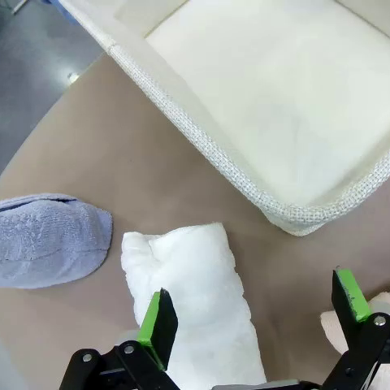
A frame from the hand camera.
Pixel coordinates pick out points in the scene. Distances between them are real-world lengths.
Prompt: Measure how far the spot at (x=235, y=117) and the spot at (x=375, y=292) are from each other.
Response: 19.6 cm.

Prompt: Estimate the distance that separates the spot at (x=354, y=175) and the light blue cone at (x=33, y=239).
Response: 25.1 cm.

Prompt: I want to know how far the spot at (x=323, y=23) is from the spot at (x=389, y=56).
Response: 7.4 cm.

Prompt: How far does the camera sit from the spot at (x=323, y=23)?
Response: 23.9 cm.

